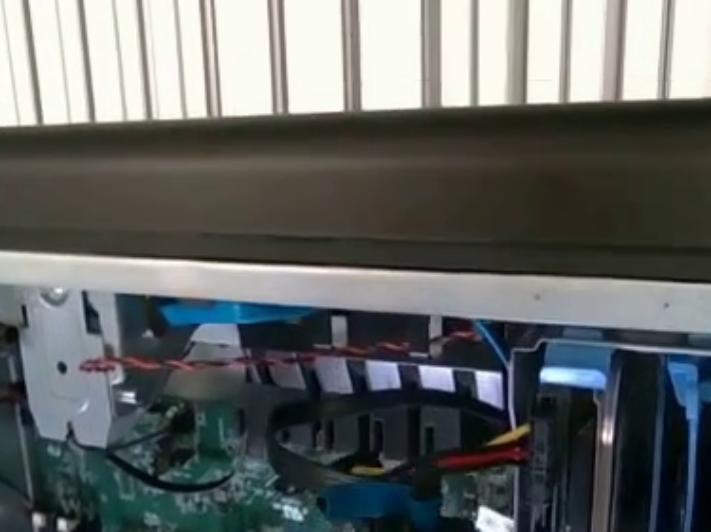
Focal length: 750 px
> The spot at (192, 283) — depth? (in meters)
0.21 m.
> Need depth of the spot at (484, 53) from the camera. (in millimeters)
342 mm.
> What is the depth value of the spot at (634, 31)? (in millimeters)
316 mm.
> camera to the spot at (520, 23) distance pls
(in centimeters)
33 cm.
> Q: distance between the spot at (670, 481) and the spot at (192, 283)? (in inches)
6 in.
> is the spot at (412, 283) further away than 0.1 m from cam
Yes.
